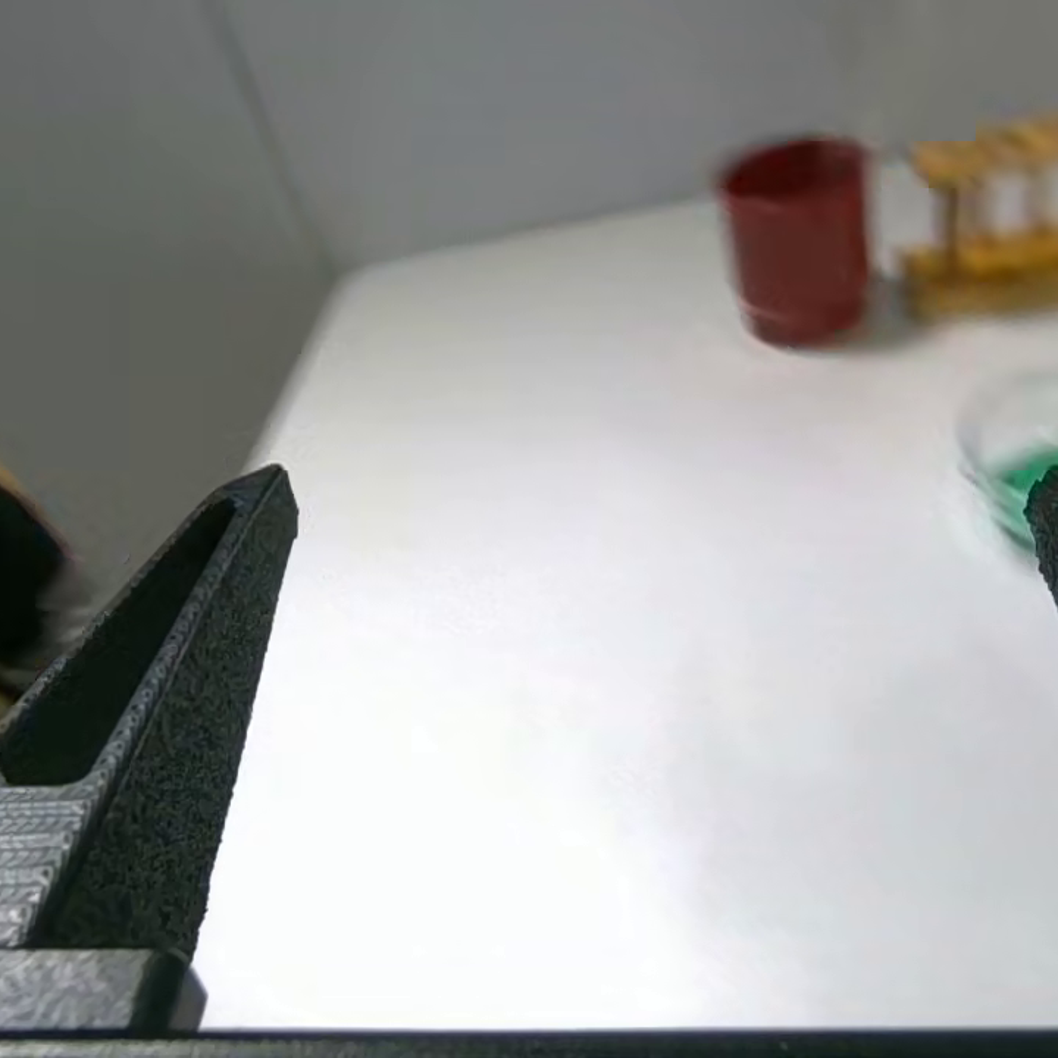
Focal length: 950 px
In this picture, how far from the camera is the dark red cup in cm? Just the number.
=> 48.3
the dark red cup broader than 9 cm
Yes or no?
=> No
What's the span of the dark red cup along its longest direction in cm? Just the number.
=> 11.1
